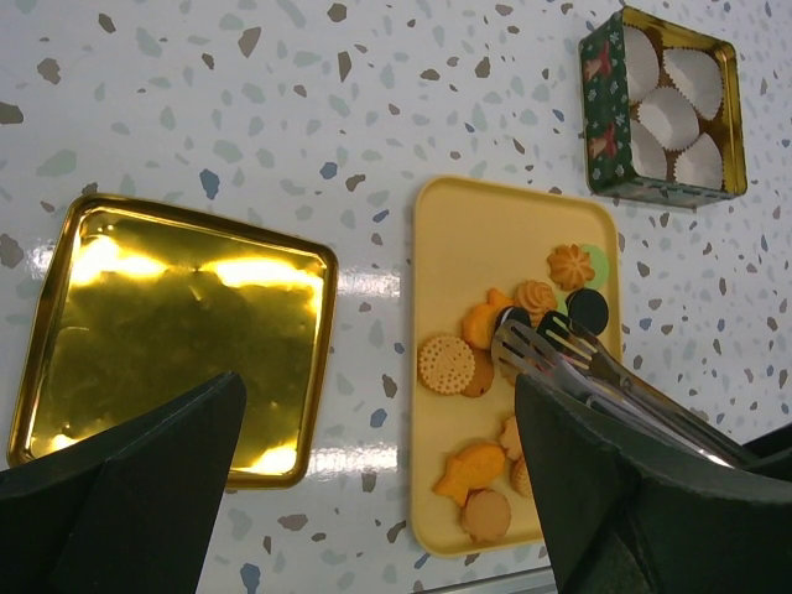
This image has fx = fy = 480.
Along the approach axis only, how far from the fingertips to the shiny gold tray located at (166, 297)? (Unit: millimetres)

135

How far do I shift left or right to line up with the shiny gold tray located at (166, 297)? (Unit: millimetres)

149 left

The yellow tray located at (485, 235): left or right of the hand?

right

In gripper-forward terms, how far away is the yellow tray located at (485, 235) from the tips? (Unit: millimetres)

245

